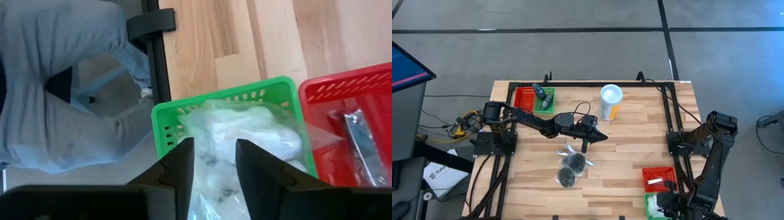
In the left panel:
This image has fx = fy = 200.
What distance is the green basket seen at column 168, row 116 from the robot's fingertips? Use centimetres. I'd put it at 7.2 cm.
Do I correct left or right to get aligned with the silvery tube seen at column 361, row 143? right
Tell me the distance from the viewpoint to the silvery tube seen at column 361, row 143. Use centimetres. I'd estimate 16.7 cm.
